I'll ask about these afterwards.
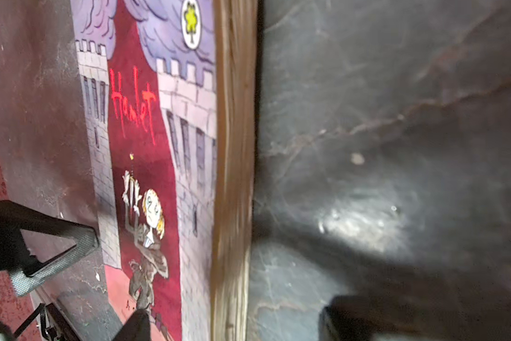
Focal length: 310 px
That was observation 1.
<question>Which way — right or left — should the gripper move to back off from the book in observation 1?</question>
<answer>Right.</answer>
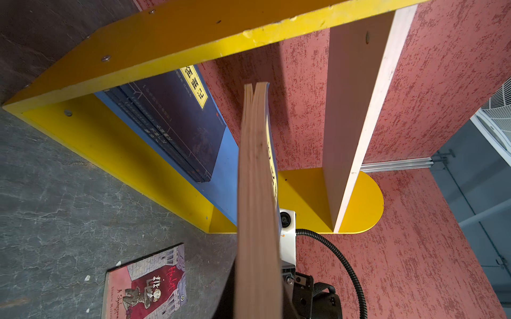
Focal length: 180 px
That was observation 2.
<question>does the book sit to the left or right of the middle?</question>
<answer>Left.</answer>
